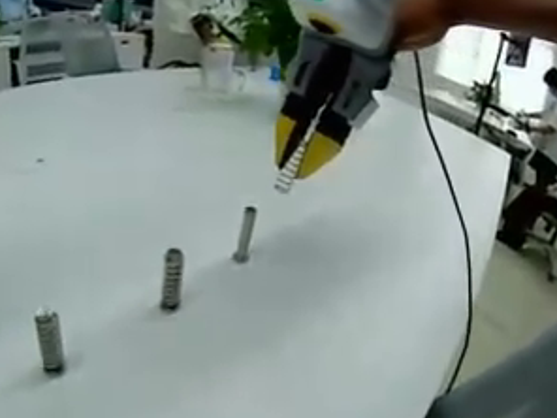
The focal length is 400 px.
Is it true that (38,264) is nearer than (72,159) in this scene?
Yes

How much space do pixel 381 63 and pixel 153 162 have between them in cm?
38.9

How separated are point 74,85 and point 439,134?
1.25m

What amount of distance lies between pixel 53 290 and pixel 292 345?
21.3cm

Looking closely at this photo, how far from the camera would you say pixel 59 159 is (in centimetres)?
54.1

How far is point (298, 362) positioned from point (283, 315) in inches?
2.14

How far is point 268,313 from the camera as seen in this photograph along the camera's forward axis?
13.62 inches

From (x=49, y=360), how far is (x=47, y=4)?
5897 mm

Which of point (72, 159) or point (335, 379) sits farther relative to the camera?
point (72, 159)

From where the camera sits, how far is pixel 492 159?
1.39 metres

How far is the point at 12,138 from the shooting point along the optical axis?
590 millimetres

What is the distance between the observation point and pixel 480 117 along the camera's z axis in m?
2.83

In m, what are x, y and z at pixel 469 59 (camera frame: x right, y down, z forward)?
(2.717, -2.074, 4.758)

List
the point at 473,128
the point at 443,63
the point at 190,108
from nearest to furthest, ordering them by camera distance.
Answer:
the point at 190,108, the point at 473,128, the point at 443,63

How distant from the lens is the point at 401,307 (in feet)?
1.34

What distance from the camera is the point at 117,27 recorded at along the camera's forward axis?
3796 millimetres

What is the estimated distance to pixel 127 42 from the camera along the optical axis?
3.09 m

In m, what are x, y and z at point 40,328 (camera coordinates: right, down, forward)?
(-0.145, 0.072, 0.206)

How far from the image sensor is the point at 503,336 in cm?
187.4

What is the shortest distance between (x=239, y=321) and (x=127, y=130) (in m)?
0.51

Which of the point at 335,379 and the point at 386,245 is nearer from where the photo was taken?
the point at 335,379

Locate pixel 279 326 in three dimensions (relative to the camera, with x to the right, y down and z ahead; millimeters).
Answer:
(3, 100, 335)

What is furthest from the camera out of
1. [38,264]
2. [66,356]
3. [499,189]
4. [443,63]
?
[443,63]
